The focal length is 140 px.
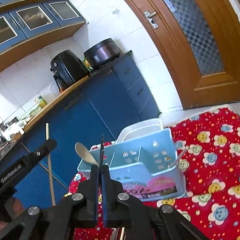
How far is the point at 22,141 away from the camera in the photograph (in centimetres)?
54.0

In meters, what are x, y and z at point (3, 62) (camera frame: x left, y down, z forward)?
(0.858, -0.475, 0.754)

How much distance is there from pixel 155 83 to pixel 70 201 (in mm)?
1491

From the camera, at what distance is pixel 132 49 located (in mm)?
1292

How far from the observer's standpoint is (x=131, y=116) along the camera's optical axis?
1.19m

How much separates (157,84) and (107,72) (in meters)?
0.63

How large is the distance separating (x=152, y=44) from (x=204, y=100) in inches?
28.11

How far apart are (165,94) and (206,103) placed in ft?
1.51

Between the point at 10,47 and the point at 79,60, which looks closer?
the point at 10,47

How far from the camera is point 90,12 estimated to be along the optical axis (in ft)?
3.76

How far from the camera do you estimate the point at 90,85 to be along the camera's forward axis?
895 millimetres

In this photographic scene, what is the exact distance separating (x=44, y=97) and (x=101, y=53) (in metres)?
0.63

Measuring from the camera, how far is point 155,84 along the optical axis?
4.744ft

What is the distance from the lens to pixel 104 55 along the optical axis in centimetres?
114.9

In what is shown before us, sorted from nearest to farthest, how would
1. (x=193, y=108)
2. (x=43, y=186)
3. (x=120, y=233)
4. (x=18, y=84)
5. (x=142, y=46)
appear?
1. (x=120, y=233)
2. (x=43, y=186)
3. (x=18, y=84)
4. (x=142, y=46)
5. (x=193, y=108)

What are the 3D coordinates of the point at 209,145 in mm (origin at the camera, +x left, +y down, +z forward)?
(-230, 59, 306)

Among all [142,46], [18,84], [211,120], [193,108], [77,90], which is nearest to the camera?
[211,120]

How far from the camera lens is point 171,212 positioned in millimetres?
63

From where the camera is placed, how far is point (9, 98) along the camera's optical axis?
2.891 feet

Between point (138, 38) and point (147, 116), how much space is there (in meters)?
0.77

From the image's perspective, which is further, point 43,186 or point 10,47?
point 10,47

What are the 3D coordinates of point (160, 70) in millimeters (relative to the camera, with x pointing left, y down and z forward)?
(-408, -489, 1326)

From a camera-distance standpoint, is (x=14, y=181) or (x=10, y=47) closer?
(x=14, y=181)
